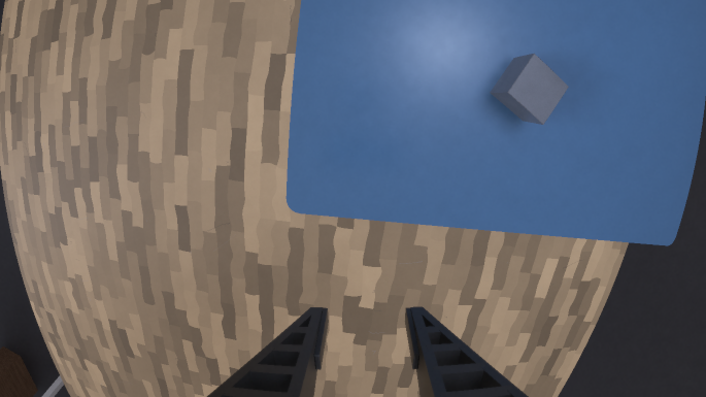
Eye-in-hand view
Give me the side offset to the block located at (530, 89), measured from the fingertips.
Around 0.116m right.
The spot at (247, 91): does the gripper go up or down in its camera picture to point straight at it?
Move up in the image.
sideways offset the spot at (194, 55) vs gripper
Estimate: 0.140m left.
Would the hand remain short of the block located at (530, 89) following a 0.062m forward move along its axis? Write 1 for yes and 0 for no.
1
With respect to the gripper, is the spot at (455, 256) located on the left or on the right?
Hmm, right.
Looking at the gripper, is the spot at (247, 91) off to its left or its right?
I'm going with left.
fingertips to the spot at (455, 256), forward component along the gripper's axis only?
The spot at (455, 256): 0.159m.
Looking at this photo, what's the depth of the spot at (194, 55)?
The depth is 0.240m.
